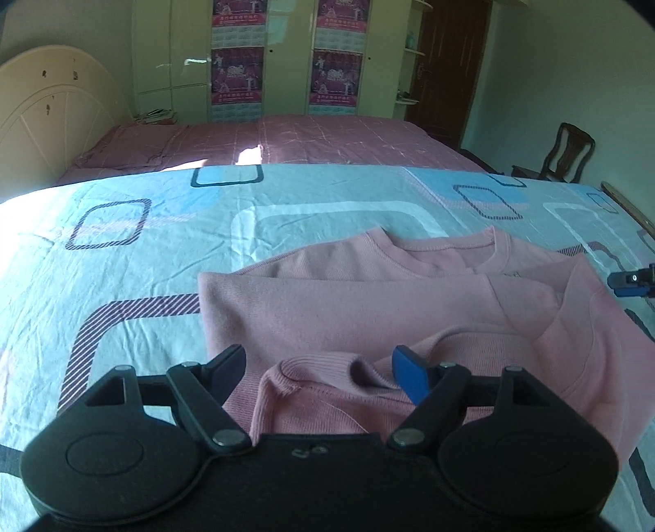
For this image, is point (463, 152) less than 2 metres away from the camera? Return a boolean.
false
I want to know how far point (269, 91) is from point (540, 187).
About 2.05 metres, straight-line.
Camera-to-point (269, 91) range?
The depth is 1.96 metres.
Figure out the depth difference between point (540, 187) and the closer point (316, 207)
My estimate is 0.20 metres.
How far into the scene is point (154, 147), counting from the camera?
Close to 1.25 metres.
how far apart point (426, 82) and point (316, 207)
Straight line: 3.10 metres.
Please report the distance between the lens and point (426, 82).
I'd say 2.53 metres.
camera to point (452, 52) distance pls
The camera is 2.32 metres from point (452, 52).
